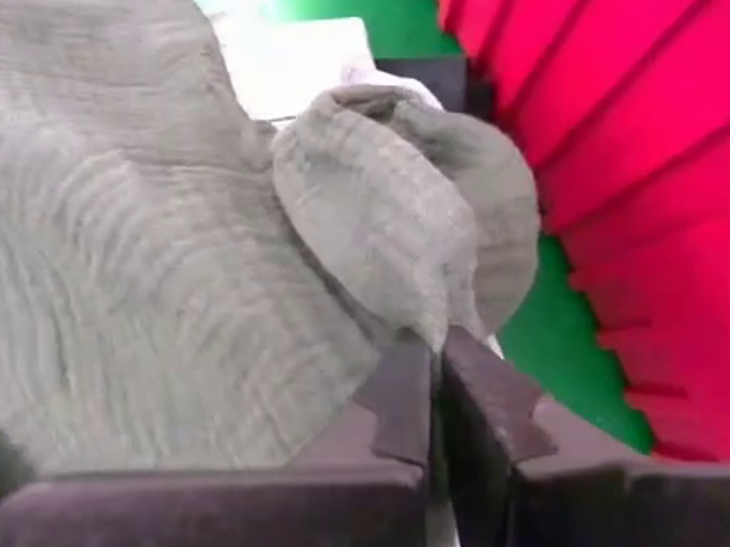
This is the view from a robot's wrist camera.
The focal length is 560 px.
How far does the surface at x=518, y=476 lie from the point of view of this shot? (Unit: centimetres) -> The surface at x=518, y=476 lies at roughly 6.0cm from the camera.
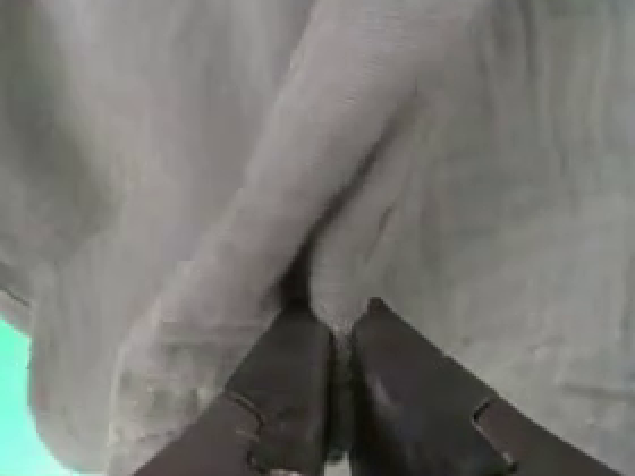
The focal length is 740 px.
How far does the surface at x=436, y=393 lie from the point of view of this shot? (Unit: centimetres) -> The surface at x=436, y=393 lies at roughly 7.6cm from the camera.
